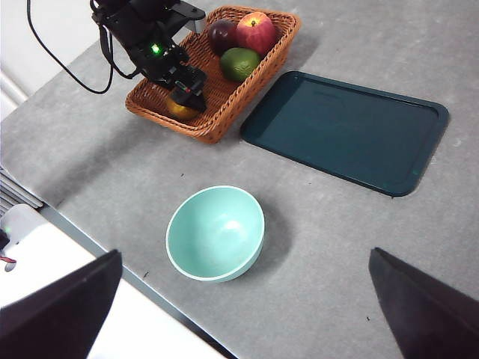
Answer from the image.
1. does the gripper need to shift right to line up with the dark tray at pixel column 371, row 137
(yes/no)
Yes
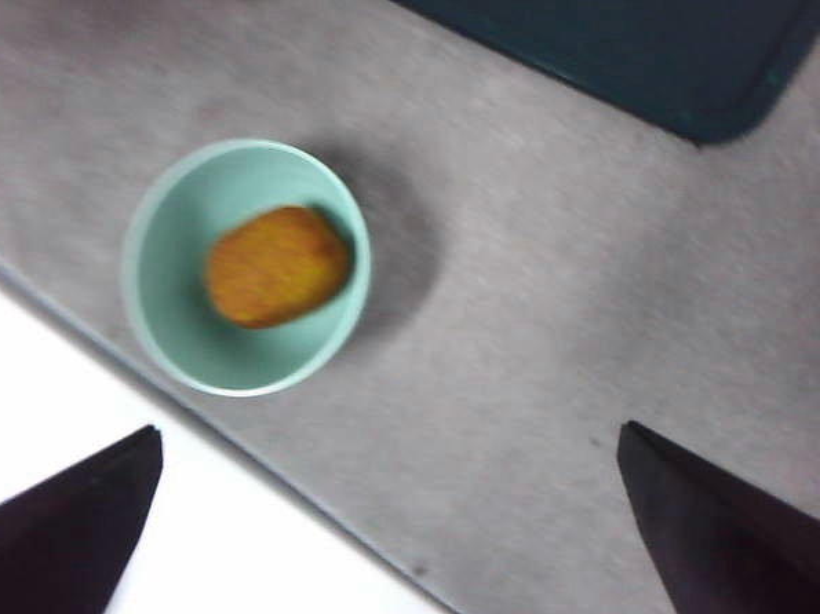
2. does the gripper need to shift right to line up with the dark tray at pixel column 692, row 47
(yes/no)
Yes
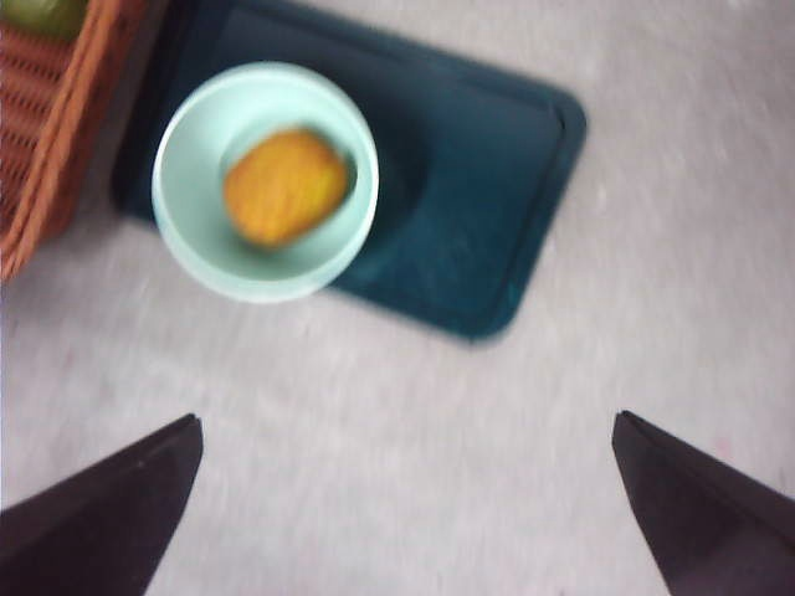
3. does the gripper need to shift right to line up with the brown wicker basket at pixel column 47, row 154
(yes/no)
No
